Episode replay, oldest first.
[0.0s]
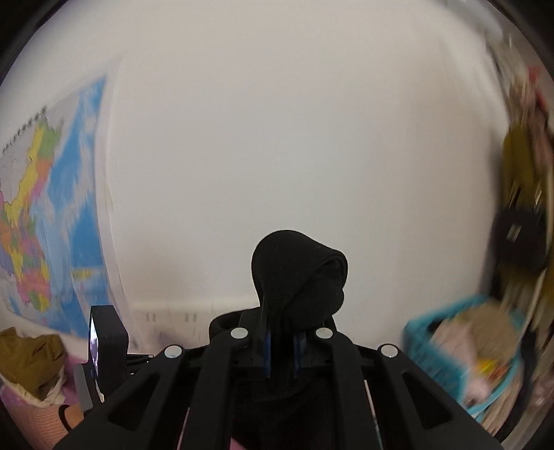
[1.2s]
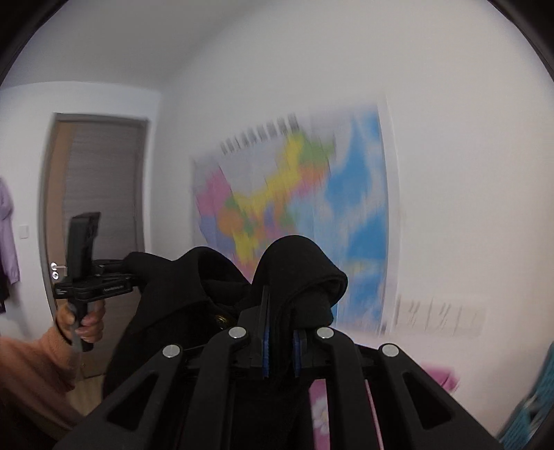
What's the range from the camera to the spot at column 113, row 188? 1234mm
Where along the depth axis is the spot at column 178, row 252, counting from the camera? 1182mm
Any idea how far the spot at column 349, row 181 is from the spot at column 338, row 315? 365mm
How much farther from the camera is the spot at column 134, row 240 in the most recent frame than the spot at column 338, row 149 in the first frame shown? 1070mm
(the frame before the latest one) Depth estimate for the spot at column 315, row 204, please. 340mm
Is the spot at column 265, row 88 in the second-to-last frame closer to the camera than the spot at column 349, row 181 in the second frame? yes
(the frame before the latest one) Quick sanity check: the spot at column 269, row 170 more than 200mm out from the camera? yes
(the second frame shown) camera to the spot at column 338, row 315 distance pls 558mm
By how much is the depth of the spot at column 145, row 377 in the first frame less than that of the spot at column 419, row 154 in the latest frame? 344mm
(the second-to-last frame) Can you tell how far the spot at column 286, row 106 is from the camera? 302mm
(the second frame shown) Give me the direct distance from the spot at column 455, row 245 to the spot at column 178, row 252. 1302mm
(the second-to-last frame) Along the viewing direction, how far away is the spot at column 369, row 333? 396mm
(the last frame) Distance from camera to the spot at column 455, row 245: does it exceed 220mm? yes
